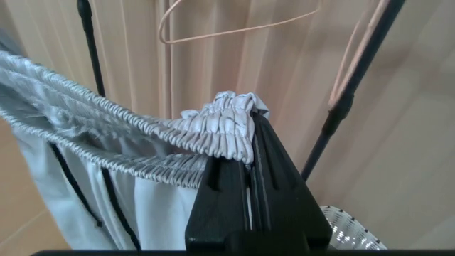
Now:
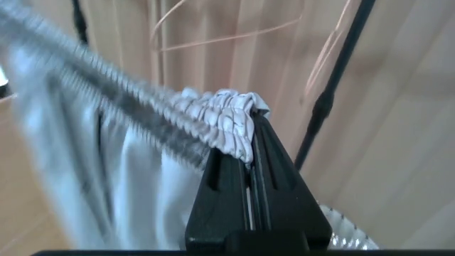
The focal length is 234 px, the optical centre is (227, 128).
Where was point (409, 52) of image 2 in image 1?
[434, 48]
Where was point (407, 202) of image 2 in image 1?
[421, 204]
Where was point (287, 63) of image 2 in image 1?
[301, 58]
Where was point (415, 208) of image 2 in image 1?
[429, 211]
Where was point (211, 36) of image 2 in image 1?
[221, 28]
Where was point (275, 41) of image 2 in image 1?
[289, 34]
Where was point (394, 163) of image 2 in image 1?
[409, 165]
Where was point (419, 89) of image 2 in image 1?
[443, 88]
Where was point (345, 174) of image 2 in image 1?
[357, 174]
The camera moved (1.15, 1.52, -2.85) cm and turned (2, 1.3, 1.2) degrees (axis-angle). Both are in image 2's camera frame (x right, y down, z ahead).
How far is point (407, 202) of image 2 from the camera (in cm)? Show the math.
In image 1: (421, 204)
Lens distortion: small
With the camera's turn undone = (421, 204) rotated by (-2, -1.3, -1.2) degrees = (416, 208)
Shift in x = 416 − 407 = 9 px, too small to triangulate
Estimated depth ≈ 93.3 cm
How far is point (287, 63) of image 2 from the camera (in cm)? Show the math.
In image 1: (301, 58)
Lens distortion: small
With the camera's turn undone = (301, 58) rotated by (-2, -1.3, -1.2) degrees = (293, 66)
Shift in x = 293 − 287 = 6 px, too small to triangulate
Estimated depth ≈ 76.3 cm
